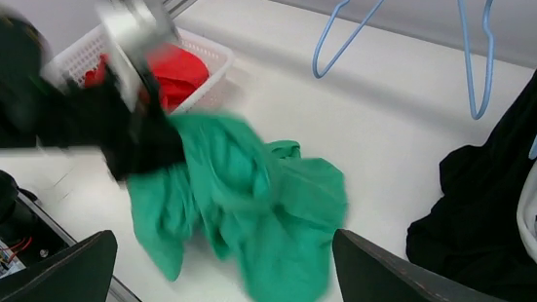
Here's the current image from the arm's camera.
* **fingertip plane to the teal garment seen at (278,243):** 19 cm
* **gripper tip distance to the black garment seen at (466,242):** 40 cm
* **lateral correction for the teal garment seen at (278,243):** Right by 7 cm
